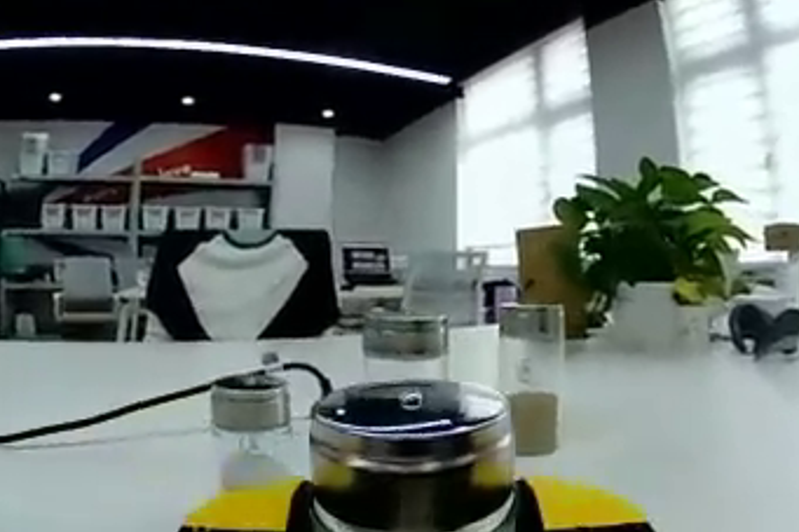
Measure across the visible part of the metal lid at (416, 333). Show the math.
Real span ≈ 5.1 cm
Edges: (364, 333), (446, 333)
Span in pixels = 446 − 364 = 82 px
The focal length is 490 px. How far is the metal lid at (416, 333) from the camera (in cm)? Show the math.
Depth = focal length × real span / span in pixels = 490 × 5.1 / 82 = 30.5 cm
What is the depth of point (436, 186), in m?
4.79
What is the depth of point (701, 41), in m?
2.19
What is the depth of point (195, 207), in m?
4.56
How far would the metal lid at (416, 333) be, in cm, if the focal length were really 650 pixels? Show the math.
Depth = focal length × real span / span in pixels = 650 × 5.1 / 82 = 40.4 cm
